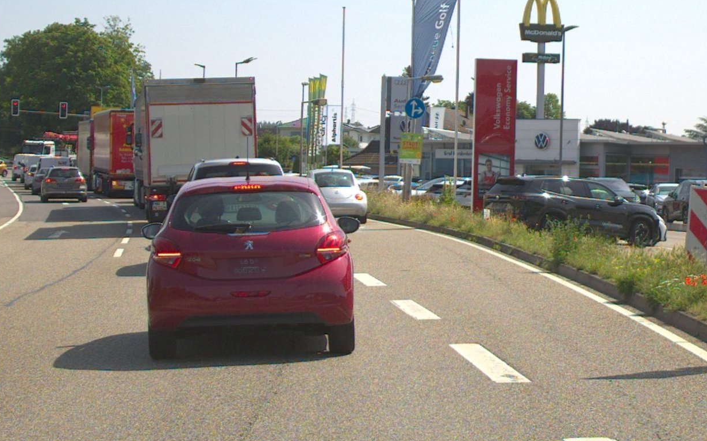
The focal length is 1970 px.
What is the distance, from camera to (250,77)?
46.6 metres

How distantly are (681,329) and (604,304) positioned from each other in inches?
135

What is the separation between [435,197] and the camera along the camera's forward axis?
53172mm

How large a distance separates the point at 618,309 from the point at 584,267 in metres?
6.84

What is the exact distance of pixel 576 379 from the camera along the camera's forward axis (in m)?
14.1

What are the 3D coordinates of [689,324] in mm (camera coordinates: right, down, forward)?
(3170, 971, 18540)

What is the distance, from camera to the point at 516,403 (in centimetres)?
1270

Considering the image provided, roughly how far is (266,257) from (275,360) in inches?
36.5

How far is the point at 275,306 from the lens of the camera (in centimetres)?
1533

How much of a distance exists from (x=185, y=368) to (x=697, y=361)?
3.98 m

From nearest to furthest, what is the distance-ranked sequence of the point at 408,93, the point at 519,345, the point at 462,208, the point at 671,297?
the point at 519,345 → the point at 671,297 → the point at 462,208 → the point at 408,93

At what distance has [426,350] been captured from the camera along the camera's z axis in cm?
1637

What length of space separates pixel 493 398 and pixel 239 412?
1.71 metres

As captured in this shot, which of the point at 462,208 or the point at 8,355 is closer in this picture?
the point at 8,355

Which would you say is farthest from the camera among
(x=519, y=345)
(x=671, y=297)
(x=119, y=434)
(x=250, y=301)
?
(x=671, y=297)

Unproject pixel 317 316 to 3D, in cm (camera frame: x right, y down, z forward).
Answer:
(-28, 75, 1547)

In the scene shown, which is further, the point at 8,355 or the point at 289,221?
the point at 8,355

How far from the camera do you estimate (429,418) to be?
11980 mm

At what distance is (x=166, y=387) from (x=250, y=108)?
32740mm

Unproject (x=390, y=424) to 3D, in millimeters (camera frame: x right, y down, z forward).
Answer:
(220, 1198, 11651)

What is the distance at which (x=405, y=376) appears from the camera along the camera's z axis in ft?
47.7

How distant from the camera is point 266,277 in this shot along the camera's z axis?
50.5 feet
